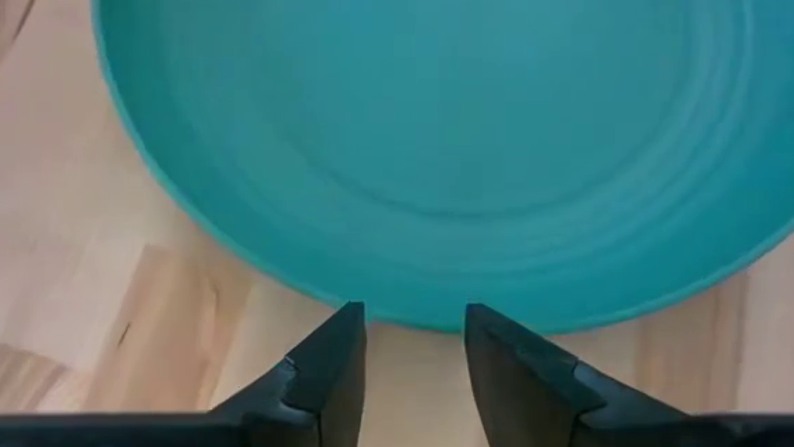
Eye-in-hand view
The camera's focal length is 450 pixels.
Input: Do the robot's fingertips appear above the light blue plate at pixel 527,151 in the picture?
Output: No.
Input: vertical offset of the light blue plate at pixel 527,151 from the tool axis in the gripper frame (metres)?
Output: It's 0.032 m up in the gripper's frame.
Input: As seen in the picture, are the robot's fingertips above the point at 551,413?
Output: Yes.
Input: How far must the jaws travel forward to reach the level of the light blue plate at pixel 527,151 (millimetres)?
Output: 61 mm or so.
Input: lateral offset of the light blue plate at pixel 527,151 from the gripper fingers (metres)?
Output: Just about 0.042 m to the right.
